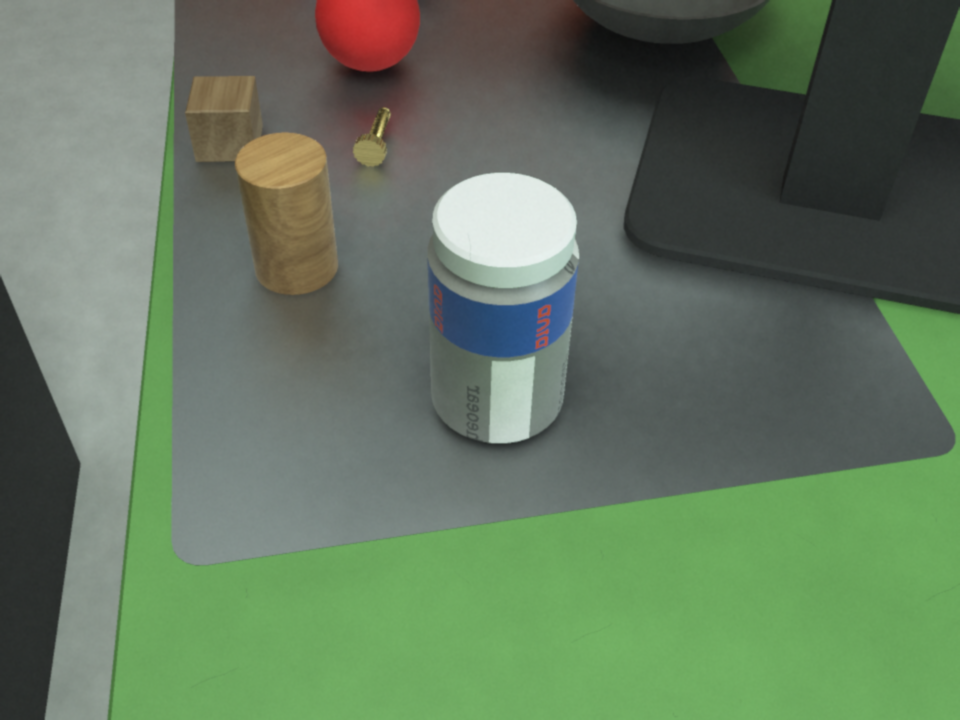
Is the gap between the camera and the surface at [304, 197] smaller than 700 millimetres? Reply YES or NO.
YES.
Is the gap between the camera and the bolt @ [373, 142] smaller than 1400 millimetres? Reply YES or NO.
YES.
Is the gap between the camera and the surface at [486, 671] smaller than 200 millimetres? Reply YES or NO.
NO.
